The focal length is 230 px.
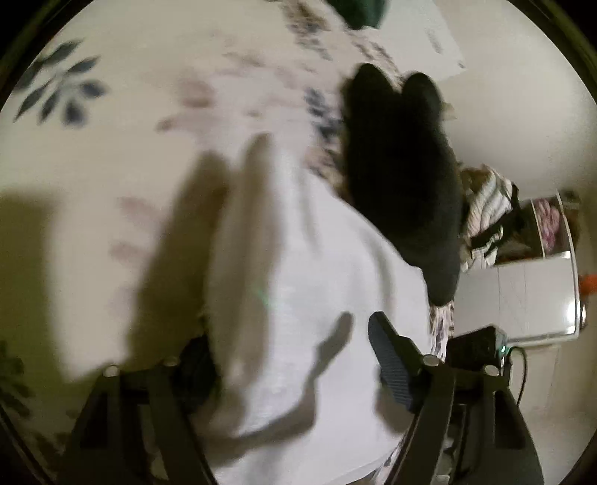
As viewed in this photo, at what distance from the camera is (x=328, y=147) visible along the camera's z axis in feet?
0.58

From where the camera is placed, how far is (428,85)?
17.6 cm

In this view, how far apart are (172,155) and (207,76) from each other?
6.3 cm

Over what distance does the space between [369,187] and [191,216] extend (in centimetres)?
14.8

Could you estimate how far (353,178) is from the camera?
191 mm

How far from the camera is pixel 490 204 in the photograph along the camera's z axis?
1.19 meters

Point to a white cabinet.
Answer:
(522, 291)

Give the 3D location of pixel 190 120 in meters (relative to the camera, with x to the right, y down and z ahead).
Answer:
(-0.055, -0.066, 0.093)

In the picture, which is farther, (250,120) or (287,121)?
(287,121)

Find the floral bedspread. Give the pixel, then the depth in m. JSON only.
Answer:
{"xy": [112, 156], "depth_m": 0.065}

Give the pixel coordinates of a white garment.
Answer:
(298,269)

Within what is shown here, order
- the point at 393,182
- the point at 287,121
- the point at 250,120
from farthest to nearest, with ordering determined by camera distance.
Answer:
the point at 393,182, the point at 287,121, the point at 250,120

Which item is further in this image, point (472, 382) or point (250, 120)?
point (250, 120)

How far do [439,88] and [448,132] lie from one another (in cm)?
43.9

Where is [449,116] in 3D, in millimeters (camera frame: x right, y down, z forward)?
(1081, -969, 1164)

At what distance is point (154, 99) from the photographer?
7.8 cm

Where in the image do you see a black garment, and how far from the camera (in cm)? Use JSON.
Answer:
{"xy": [403, 179], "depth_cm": 17.1}

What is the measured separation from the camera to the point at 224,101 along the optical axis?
108mm

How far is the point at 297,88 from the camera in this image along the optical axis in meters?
0.16

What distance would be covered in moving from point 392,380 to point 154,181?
0.431ft

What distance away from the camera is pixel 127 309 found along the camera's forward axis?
0.07 meters
